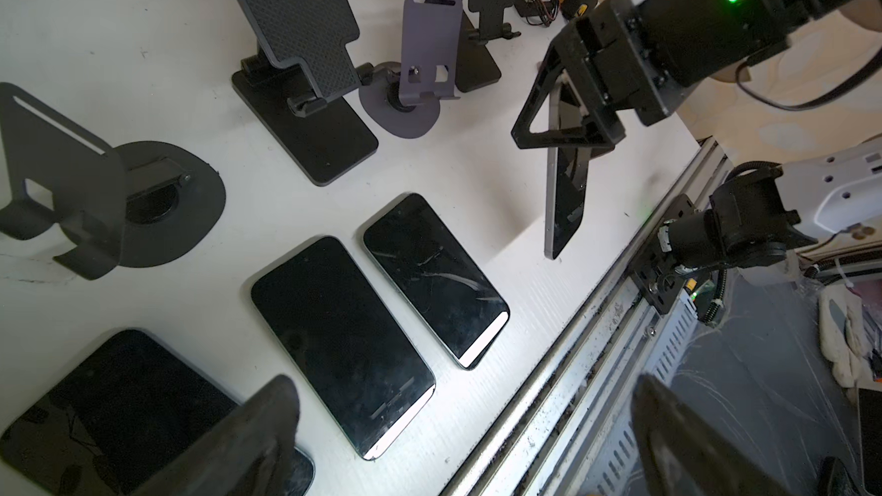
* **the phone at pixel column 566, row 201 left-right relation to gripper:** right
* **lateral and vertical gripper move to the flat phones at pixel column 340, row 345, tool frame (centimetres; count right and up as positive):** [-9, -11]
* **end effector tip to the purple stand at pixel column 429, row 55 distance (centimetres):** 26
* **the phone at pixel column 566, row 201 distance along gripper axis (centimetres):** 17
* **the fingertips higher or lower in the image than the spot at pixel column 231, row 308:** lower
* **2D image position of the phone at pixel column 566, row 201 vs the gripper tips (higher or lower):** higher
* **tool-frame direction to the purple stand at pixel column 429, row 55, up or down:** up
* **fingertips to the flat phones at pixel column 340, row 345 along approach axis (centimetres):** 12
